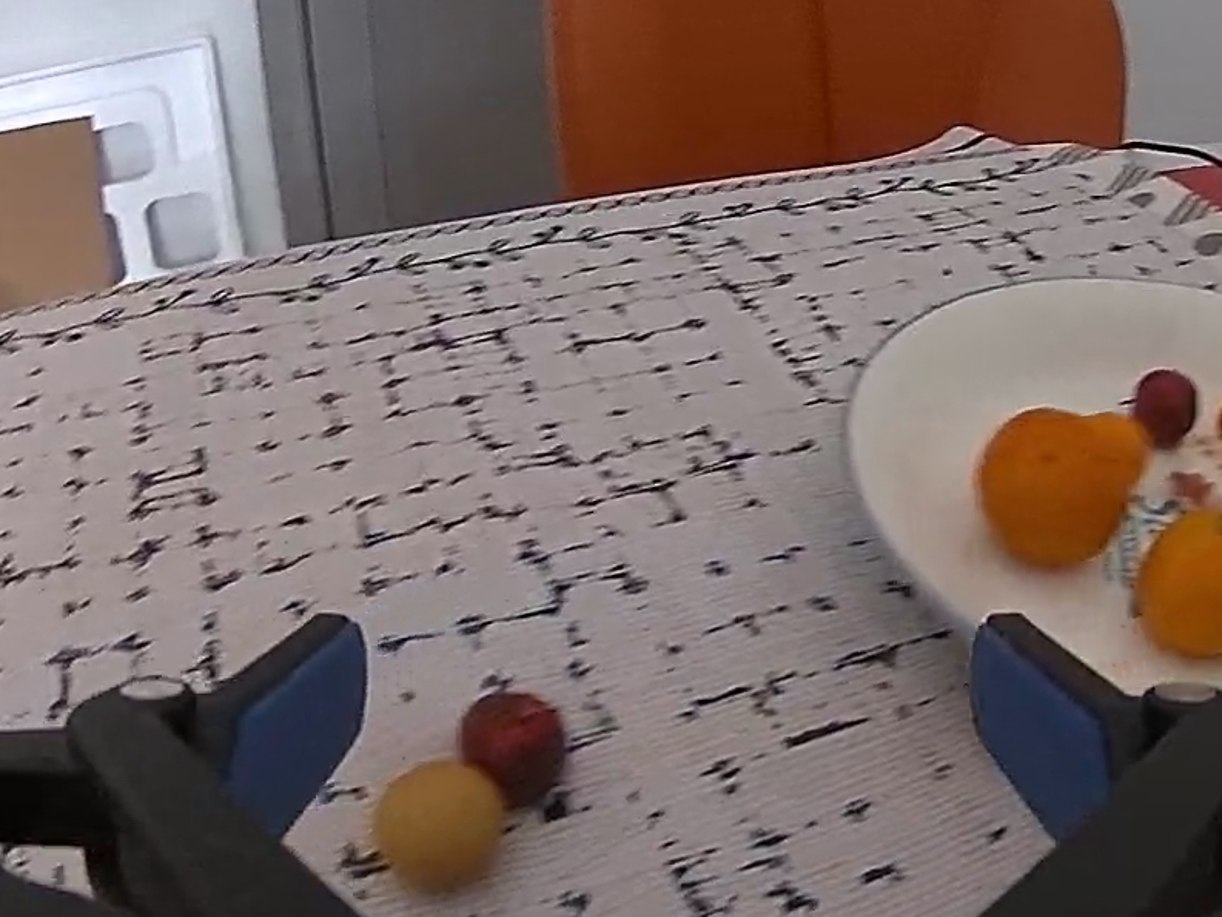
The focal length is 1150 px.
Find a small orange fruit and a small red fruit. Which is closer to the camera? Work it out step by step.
Small orange fruit: at (1050, 489), depth ~ 28.6 cm
Small red fruit: at (510, 732), depth ~ 23.6 cm
Compare the depths: 23.6 < 28.6
Answer: small red fruit
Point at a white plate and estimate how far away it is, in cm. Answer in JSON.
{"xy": [1074, 342], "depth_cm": 36.4}
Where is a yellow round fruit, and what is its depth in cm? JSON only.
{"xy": [441, 816], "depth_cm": 21.6}
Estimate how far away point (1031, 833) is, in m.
0.231
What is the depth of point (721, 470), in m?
0.341
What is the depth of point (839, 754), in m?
0.253
